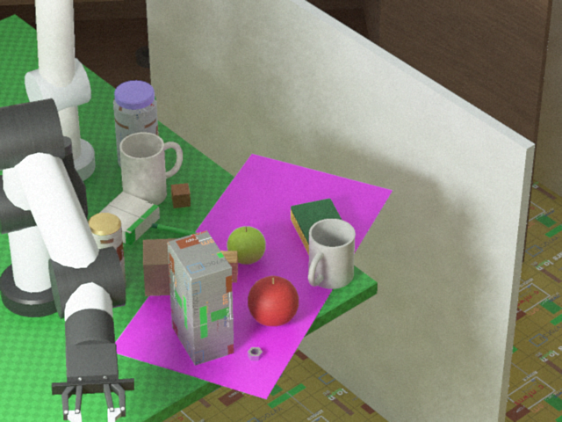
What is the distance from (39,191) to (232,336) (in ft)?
1.248

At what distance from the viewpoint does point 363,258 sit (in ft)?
11.326

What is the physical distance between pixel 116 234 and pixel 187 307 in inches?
7.21

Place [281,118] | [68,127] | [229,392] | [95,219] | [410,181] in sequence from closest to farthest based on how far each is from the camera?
[95,219] < [68,127] < [410,181] < [281,118] < [229,392]

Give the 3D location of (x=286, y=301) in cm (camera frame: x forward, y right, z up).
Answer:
(272.4, 0.9, -13.6)

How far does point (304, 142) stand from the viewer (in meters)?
3.444

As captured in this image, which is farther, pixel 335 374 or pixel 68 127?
pixel 335 374

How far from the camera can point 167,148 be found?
9.785 feet

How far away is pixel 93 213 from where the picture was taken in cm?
298.3

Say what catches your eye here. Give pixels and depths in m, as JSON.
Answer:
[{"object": "mug", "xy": [331, 253], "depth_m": 2.788}, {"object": "cube", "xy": [180, 195], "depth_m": 2.977}]

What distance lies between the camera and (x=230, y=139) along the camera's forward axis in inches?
143.85

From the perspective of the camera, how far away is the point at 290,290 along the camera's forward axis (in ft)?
8.970

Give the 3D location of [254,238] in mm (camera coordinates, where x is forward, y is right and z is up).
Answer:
(2847, -42, -44)

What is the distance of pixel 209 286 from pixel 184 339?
0.450 feet

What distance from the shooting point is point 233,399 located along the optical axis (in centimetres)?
368.7

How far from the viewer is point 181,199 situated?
2.982 metres

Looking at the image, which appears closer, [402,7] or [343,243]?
[343,243]

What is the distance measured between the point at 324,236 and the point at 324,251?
69 millimetres
